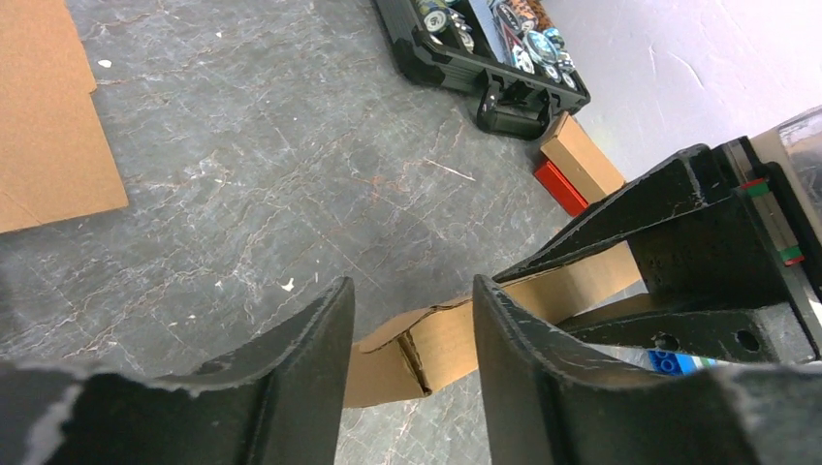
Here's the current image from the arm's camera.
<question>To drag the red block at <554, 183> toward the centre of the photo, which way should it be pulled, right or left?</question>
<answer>Left</answer>
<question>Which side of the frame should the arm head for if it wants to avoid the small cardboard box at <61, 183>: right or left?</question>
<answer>Right</answer>
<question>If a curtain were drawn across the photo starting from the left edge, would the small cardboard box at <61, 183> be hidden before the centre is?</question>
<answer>Yes</answer>
